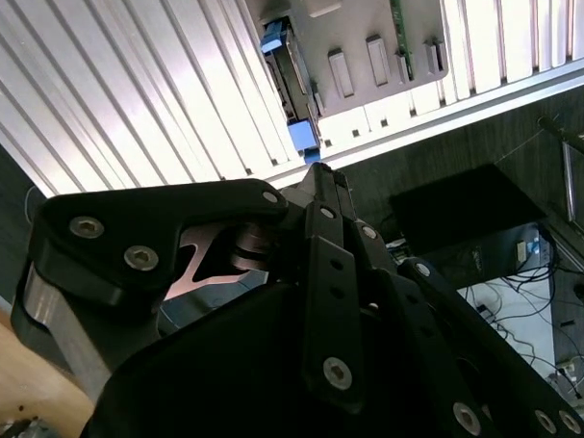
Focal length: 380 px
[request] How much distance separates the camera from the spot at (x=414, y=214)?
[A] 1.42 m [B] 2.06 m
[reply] [A]
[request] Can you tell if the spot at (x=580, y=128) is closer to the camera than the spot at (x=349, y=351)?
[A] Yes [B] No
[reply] [B]
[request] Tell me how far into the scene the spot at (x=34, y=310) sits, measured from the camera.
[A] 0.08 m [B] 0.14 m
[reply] [A]
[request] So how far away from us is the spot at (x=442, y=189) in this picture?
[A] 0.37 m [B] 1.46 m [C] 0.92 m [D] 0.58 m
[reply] [B]
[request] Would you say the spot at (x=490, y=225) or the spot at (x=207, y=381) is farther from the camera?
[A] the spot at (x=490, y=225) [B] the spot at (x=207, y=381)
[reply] [A]
